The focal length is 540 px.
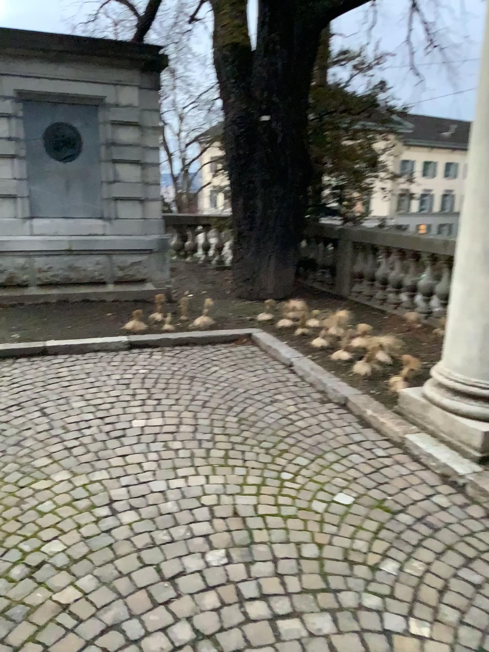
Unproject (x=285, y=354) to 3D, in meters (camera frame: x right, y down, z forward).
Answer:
(0.37, 0.31, 4.74)

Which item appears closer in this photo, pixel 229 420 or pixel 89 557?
pixel 89 557

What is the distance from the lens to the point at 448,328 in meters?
3.24

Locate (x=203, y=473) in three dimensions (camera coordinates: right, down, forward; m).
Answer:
(-0.21, 0.82, 2.86)

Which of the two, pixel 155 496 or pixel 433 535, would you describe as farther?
pixel 155 496

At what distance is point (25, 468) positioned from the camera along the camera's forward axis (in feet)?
9.30

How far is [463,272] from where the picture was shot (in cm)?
316

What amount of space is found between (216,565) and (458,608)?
36.8 inches

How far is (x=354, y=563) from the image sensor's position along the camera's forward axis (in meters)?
2.23

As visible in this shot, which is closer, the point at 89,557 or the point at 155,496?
the point at 89,557

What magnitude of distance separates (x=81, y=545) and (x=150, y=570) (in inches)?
13.3

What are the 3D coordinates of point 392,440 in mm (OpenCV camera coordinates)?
(912, 746, 3299)

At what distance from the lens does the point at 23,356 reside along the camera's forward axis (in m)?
4.60

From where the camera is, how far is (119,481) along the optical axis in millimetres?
2738

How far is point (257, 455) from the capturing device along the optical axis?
3.09m

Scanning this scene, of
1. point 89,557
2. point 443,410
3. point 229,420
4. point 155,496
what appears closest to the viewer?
point 89,557

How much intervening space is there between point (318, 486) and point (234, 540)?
2.09ft

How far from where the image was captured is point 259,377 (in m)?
4.34

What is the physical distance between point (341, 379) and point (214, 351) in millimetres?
1292

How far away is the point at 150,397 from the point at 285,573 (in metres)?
1.95

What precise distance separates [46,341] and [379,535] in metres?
3.54

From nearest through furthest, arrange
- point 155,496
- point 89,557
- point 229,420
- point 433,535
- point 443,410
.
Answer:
point 89,557
point 433,535
point 155,496
point 443,410
point 229,420

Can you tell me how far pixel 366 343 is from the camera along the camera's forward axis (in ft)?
14.6
